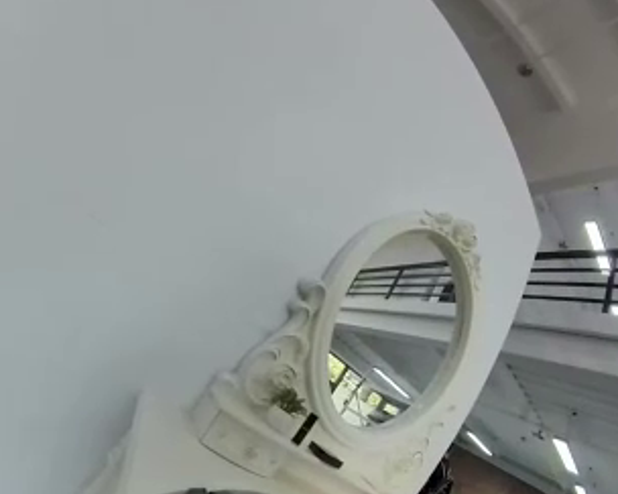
the depth at the surface at x=460, y=346? Give it in inches. -> Roughly 36.2 in.
The surface at x=269, y=230 is less than 15 in from camera, true? -> No.
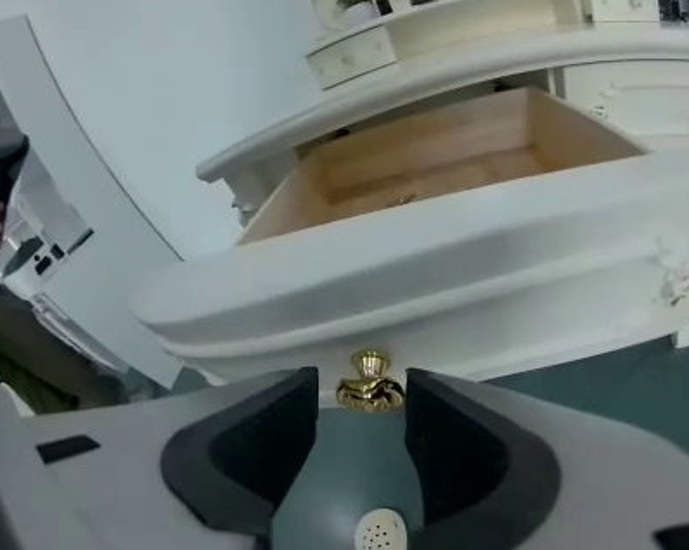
the depth at the surface at x=354, y=168? Give it in inches. -> Roughly 13.6 in.
The surface at x=509, y=118 is less than 5 in from camera, true? -> No.
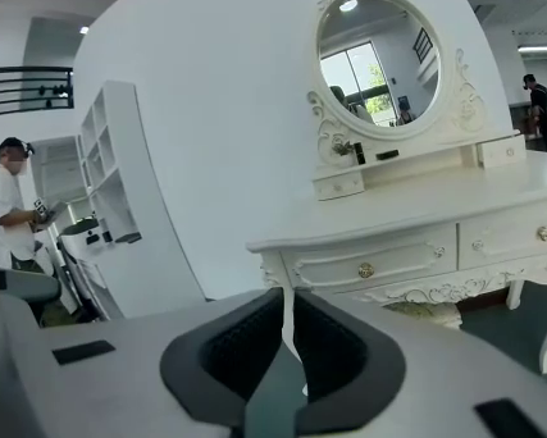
the depth at the surface at x=138, y=126? Give it in inches. -> Roughly 45.1 in.
The surface at x=326, y=273 is less than 7 in from camera, true? -> No.
